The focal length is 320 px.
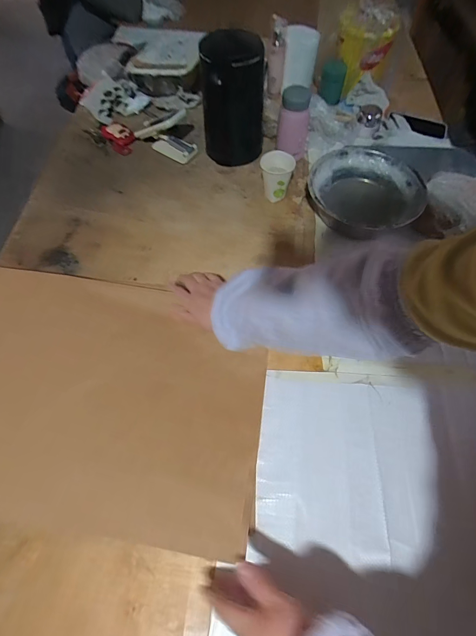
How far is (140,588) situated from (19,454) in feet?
0.808

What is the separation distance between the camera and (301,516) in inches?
17.52

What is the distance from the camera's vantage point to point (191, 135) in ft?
2.791

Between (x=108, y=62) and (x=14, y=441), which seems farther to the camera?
(x=108, y=62)

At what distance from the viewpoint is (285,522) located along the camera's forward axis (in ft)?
1.450

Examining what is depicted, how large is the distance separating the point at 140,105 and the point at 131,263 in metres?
0.552

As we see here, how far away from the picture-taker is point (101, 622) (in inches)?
15.51

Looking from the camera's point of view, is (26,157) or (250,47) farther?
(26,157)

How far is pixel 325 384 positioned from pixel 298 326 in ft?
0.591

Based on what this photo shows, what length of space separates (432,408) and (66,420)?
22.24 inches

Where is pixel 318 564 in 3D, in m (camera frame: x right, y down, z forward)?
(0.115, 0.348, 0.455)

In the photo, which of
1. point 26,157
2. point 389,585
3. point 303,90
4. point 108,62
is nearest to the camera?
point 389,585

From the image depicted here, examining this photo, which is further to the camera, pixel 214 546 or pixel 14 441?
pixel 14 441

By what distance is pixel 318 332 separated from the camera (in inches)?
14.96

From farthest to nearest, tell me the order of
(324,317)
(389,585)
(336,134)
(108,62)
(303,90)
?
(108,62)
(336,134)
(303,90)
(389,585)
(324,317)

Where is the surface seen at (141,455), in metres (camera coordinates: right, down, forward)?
(-0.132, 0.189, 0.441)

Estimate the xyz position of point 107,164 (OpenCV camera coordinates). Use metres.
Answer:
(-0.322, -0.376, 0.790)

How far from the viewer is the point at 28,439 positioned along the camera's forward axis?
469 mm

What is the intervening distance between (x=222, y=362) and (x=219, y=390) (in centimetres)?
4.4

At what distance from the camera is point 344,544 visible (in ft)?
1.408

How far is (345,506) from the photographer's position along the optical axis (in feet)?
1.483

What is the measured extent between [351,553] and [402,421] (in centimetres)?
19.8

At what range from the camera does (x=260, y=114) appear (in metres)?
0.782
